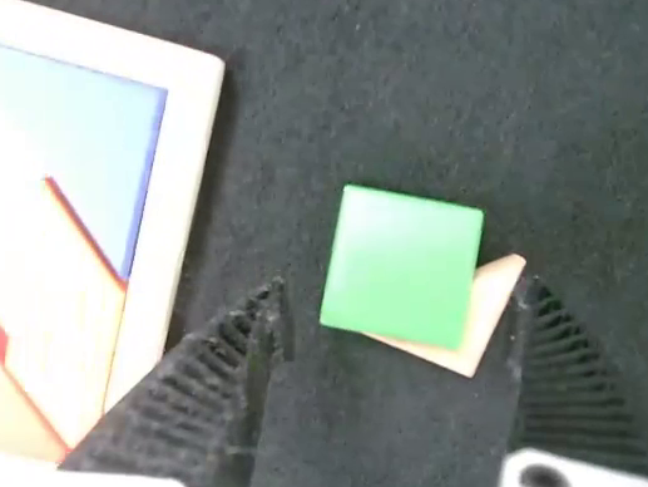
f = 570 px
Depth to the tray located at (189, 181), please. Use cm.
Along the camera's viewing axis, the tray located at (189, 181) is 14.2 centimetres out.

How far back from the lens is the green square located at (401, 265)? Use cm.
The camera is separated from the green square located at (401, 265) by 13.8 centimetres.

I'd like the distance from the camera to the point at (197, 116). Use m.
The point at (197, 116) has a depth from the camera of 0.140 metres.

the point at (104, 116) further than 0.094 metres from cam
yes

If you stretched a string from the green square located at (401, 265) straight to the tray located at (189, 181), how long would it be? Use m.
Measured in 3D, the distance from the green square located at (401, 265) to the tray located at (189, 181) is 0.056 metres.

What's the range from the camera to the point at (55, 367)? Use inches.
Seen from the camera, the point at (55, 367) lies at a depth of 5.8 inches.

